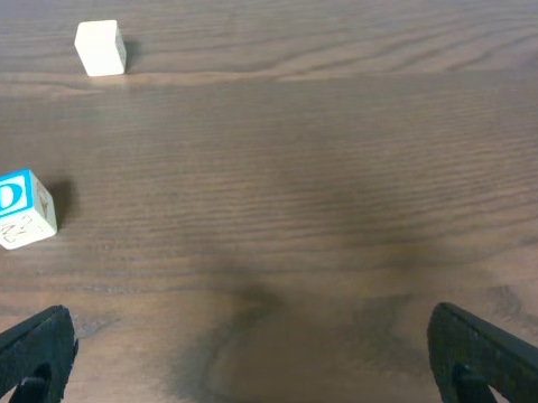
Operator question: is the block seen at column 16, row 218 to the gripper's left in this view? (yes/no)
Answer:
Yes.
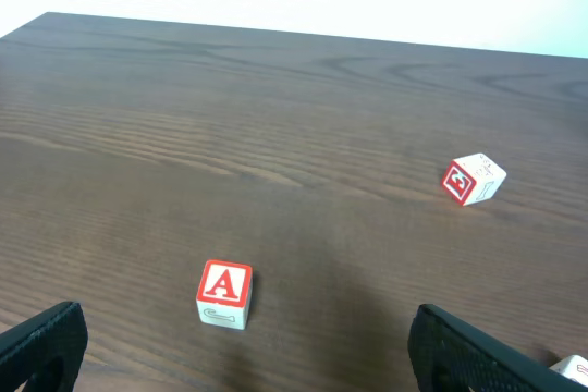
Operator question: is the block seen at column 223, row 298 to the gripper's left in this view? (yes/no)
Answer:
Yes.
